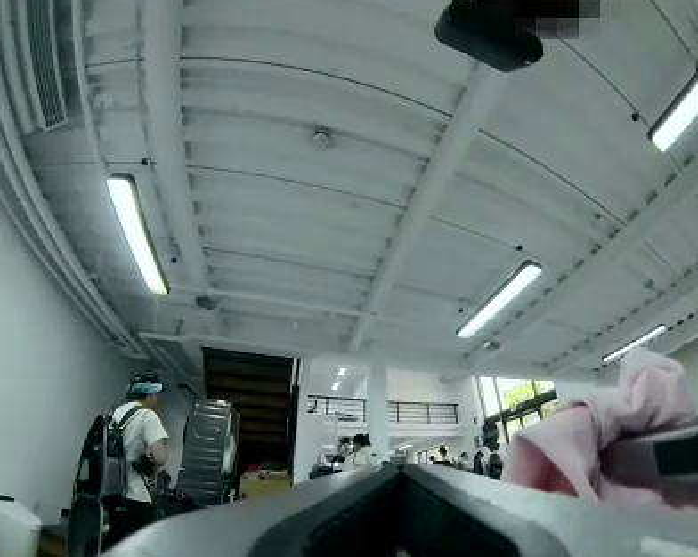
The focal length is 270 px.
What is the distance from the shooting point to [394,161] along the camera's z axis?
1680 mm

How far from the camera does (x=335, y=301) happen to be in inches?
110.25

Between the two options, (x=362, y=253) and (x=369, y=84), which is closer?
(x=369, y=84)

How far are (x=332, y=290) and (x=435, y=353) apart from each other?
6.233 feet

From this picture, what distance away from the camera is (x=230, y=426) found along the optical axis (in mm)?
2666

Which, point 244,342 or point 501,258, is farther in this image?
point 244,342

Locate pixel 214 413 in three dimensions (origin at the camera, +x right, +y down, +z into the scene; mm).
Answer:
(-1572, 1458, 2693)

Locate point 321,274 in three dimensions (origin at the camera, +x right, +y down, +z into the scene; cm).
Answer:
(-25.4, -3.5, 251.2)

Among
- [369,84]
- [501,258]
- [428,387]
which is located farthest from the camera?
[428,387]

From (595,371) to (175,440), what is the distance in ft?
26.103

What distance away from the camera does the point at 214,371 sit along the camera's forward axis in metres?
3.419

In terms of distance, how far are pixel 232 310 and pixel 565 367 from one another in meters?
5.089

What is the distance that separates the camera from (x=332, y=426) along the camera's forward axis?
3520mm

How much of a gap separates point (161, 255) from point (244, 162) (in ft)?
4.293

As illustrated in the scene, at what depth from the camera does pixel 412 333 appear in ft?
10.609

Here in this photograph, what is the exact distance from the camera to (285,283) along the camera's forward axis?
2.617 meters

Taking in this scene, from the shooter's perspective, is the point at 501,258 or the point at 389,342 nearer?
the point at 501,258

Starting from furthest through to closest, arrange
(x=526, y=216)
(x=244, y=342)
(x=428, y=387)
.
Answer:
(x=428, y=387)
(x=244, y=342)
(x=526, y=216)

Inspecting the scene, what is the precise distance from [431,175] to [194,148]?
1506 mm

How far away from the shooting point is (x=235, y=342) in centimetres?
305.1

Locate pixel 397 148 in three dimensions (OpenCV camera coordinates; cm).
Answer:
(28.2, -81.5, 161.6)

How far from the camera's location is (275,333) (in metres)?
3.193

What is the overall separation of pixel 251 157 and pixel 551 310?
9.949 ft
